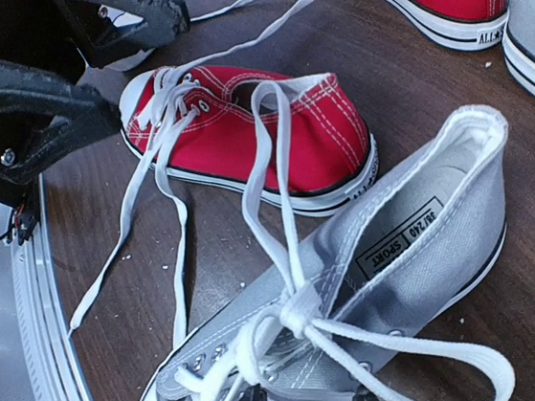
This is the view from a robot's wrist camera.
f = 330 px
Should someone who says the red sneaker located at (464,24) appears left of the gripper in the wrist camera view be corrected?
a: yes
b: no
a
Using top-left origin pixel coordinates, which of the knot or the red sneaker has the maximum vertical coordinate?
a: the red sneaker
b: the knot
b
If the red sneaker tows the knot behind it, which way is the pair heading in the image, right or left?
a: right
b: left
a
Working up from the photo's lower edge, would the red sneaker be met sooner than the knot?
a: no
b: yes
a
